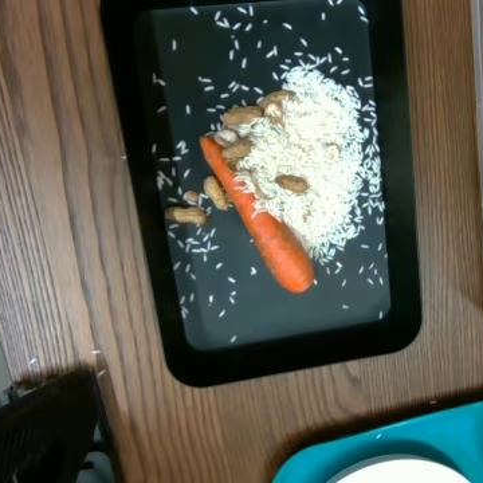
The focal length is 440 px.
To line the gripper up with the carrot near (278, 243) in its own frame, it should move 1.8 centimeters left and 6.4 centimeters down.
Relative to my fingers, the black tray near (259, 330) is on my left.
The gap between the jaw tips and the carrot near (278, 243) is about 21.7 centimeters.
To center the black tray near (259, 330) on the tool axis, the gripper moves 3.5 centimeters left and 14.2 centimeters down.
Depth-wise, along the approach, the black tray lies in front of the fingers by 20.8 centimeters.
